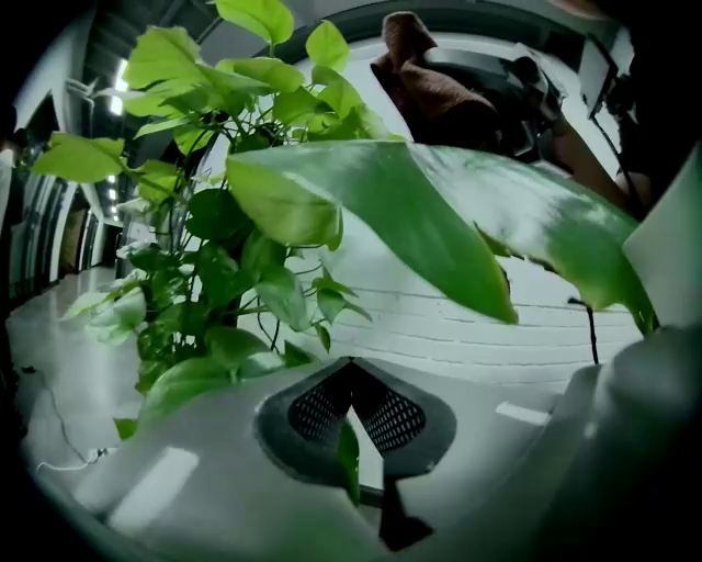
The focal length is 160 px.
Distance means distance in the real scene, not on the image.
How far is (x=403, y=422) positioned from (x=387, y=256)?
1.542 ft

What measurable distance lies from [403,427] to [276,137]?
1.422 ft

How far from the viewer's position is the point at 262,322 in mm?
615

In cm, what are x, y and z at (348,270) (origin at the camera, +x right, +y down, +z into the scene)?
(-0.8, -2.7, 54.1)

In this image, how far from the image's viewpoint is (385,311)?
490 mm

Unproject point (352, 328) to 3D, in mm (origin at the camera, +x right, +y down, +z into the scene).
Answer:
(6, 161, 518)

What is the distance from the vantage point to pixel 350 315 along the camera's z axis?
1.719ft

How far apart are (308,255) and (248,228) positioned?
353 mm

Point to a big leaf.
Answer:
(440, 209)

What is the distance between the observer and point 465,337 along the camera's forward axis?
0.404 meters

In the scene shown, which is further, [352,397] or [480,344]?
[480,344]

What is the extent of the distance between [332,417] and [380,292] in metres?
0.430

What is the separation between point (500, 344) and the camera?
36.6 centimetres

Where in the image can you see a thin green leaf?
[349,456]

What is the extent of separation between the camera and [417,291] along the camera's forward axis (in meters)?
0.464

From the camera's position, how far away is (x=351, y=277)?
1.754 feet

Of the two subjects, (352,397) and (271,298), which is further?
(271,298)

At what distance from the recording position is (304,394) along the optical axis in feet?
0.210

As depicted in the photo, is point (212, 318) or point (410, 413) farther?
point (212, 318)
